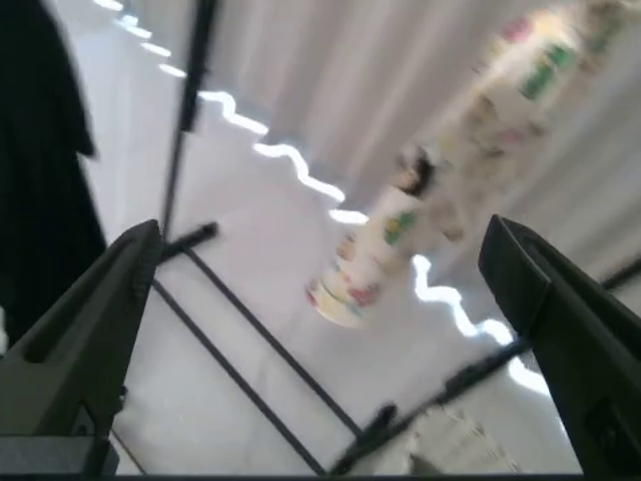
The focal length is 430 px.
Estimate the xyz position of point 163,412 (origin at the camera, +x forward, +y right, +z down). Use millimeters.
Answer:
(955, -357, 390)

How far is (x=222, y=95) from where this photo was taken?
1715 millimetres

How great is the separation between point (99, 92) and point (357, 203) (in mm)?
1022

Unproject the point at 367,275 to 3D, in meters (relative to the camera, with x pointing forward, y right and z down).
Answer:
(0.488, 0.052, 0.039)

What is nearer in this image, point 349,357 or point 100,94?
point 349,357

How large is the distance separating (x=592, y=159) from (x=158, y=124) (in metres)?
1.329

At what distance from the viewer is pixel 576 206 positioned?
1.122 meters

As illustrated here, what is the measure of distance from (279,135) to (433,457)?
1.229 meters

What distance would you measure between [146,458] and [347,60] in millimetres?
1201

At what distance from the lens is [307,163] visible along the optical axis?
1.626 meters

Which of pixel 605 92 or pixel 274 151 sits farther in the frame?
pixel 274 151

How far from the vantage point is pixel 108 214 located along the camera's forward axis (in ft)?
4.019

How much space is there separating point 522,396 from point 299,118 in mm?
1156

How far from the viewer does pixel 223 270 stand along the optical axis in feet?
4.101

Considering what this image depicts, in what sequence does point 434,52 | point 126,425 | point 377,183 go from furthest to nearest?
1. point 377,183
2. point 434,52
3. point 126,425

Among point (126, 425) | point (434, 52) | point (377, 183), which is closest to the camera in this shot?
point (126, 425)

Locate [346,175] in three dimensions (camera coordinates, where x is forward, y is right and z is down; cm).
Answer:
(153.5, 8.9, -23.1)

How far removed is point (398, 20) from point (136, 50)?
1129 millimetres

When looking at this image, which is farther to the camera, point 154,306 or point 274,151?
point 274,151

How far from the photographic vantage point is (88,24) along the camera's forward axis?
1723 mm

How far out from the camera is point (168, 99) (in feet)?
5.276

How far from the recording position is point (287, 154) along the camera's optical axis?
163.0 centimetres

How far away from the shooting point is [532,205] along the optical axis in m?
1.189
